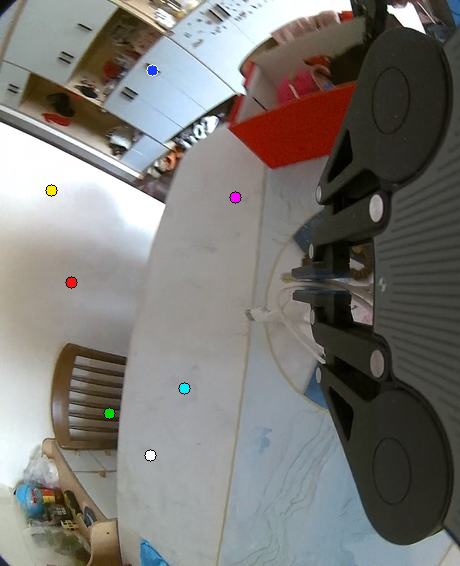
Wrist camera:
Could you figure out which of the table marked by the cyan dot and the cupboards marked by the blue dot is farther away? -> the cupboards
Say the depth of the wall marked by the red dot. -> about 99.5 cm
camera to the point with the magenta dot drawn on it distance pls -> about 42.7 cm
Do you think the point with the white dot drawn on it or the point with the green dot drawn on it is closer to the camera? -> the point with the white dot drawn on it
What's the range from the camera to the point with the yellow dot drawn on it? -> about 92.4 cm
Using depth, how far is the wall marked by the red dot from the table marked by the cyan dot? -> about 90.6 cm
